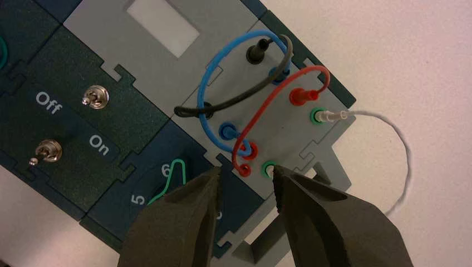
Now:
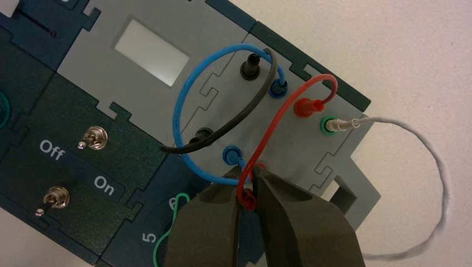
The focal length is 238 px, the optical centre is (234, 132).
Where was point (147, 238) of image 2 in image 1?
[135, 200]
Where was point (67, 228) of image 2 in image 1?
[55, 182]
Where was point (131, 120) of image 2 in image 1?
[134, 85]
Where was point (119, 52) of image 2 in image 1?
[131, 15]
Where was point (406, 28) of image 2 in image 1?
[393, 41]
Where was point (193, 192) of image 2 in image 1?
[188, 161]
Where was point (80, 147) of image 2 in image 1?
[84, 102]
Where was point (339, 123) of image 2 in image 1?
[328, 114]
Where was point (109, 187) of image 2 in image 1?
[104, 147]
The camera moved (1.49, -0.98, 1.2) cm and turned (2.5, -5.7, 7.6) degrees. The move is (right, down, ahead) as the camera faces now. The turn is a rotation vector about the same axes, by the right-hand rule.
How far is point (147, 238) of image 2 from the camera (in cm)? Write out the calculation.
Match in image 1: (135, 200)
Lens distortion: small
Without the rotation = (135, 200) rotated by (-2.5, 5.7, -7.6) degrees = (171, 220)
Disparity in x = 171 - 147 = 24 px
Pixels from centre = 171 - 234 = -63 px
Depth = (focal length * move right - pixels from centre * move ahead) / disparity = (238 * 1.49 - (-63) * 1.2) / 24 = (354.62 - (-75.6)) / 24 = 430.22 / 24 = 17.9 cm
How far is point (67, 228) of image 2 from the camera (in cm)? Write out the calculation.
Match in image 1: (55, 182)
Lens distortion: small
Without the rotation = (55, 182) rotated by (-2.5, 5.7, -7.6) degrees = (96, 210)
Disparity in x = 96 - 67 = 29 px
Pixels from centre = 96 - 234 = -138 px
Depth = (focal length * move right - pixels from centre * move ahead) / disparity = (238 * 1.49 - (-138) * 1.2) / 29 = (354.62 - (-165.6)) / 29 = 520.22 / 29 = 17.9 cm
